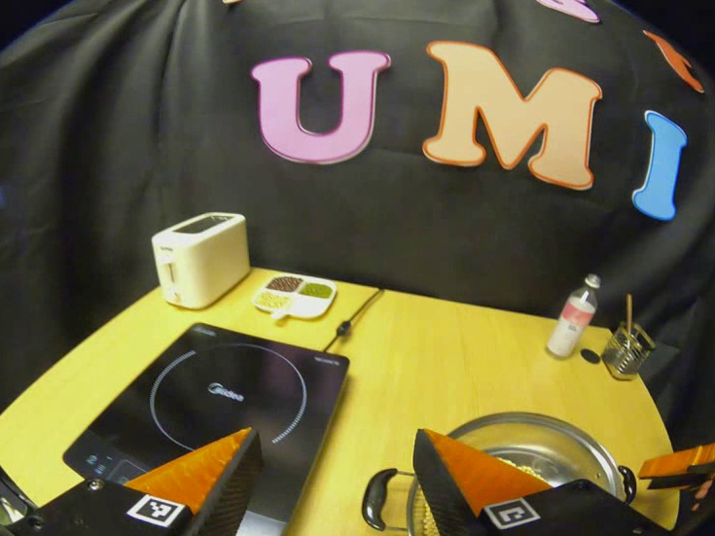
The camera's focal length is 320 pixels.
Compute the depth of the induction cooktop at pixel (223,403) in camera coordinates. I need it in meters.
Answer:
0.29 m
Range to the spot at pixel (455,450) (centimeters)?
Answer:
11 cm
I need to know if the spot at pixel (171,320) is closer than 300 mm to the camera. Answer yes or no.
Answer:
no
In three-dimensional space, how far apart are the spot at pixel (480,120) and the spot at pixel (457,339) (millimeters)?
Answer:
464 mm
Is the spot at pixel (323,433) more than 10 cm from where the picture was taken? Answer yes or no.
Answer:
yes
